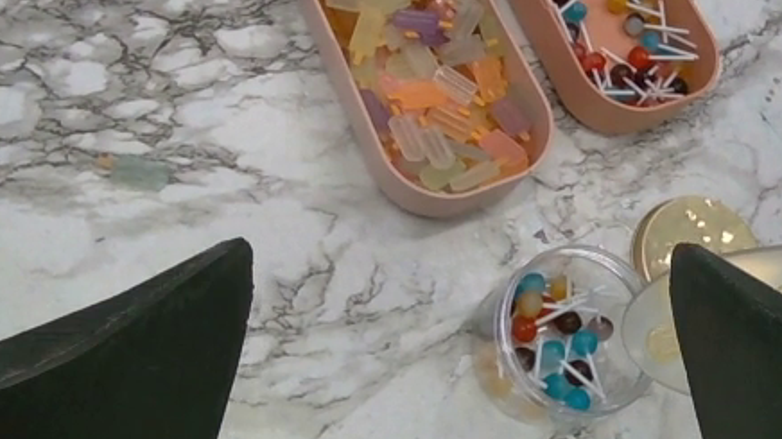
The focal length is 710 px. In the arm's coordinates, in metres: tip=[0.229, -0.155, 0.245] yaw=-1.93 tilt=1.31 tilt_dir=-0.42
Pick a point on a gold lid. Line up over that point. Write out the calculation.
Gold lid: at (703, 223)
Going straight down, the gripper lands at: (359, 394)
Error right in the picture ≈ 0.201 m
Error up in the picture ≈ 0.108 m
Picture right, in the arm's axes = (cos(yaw), sin(yaw)) = (cos(-1.93), sin(-1.93)) = (-0.352, -0.936)
Picture up, in the arm's axes = (-sin(yaw), cos(yaw)) = (0.936, -0.352)
Move = error right × picture right + error up × picture up = 0.201 × (-0.352, -0.936) + 0.108 × (0.936, -0.352) = (0.030, -0.226) m
Goal = tip + move = (0.229, -0.155) + (0.030, -0.226) = (0.259, -0.381) m
Length of the move = √(0.030² + (-0.226)²) = 0.228 m
Lined up already (within 0.02 m)? 0.228 ≥ 0.02, so no
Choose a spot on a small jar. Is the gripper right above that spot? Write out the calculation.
Small jar: at (587, 287)
Going straight down, the gripper lands at: (359, 394)
Error right in the picture ≈ 0.121 m
Error up in the picture ≈ 0.060 m
Picture right, in the arm's axes = (cos(yaw), sin(yaw)) = (cos(-1.93), sin(-1.93)) = (-0.352, -0.936)
Picture up, in the arm's axes = (-sin(yaw), cos(yaw)) = (0.936, -0.352)
Move = error right × picture right + error up × picture up = 0.121 × (-0.352, -0.936) + 0.060 × (0.936, -0.352) = (0.014, -0.134) m
Goal = tip + move = (0.229, -0.155) + (0.014, -0.134) = (0.243, -0.289) m
Length of the move = √(0.014² + (-0.134)²) = 0.135 m
Lined up (within 0.02 m)? 0.135 ≥ 0.02, so no
